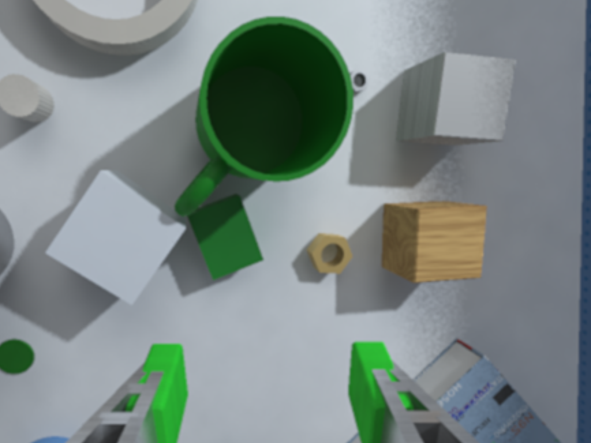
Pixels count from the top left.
How much distance lies between the nut at (339,256) and the mug at (269,105), point to point? In inches, please. Return JSON.
Answer:
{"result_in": 4.4}
Where along the depth axis is the block at (225,236), counting from the camera? In inches, please. Return JSON.
Answer:
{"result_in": 10.1}
Which of pixel (403,310) or pixel (253,250) is the shorter distance from the camera? Return JSON.
Answer:
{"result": "pixel (253,250)"}
Estimate the distance from the camera to the cap at (23,98). In inches, please. Return JSON.
Answer:
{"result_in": 8.5}
Could you estimate how far the mug at (269,105) is from the camera? In inches, please. Return JSON.
Answer:
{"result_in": 10.8}
Estimate the distance from the camera to the nut at (339,256). In inches, please. Return JSON.
Answer:
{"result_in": 11.7}
What depth would a depth sensor at the camera report for pixel (416,246)? In inches, please. Return JSON.
Answer:
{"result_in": 10.5}
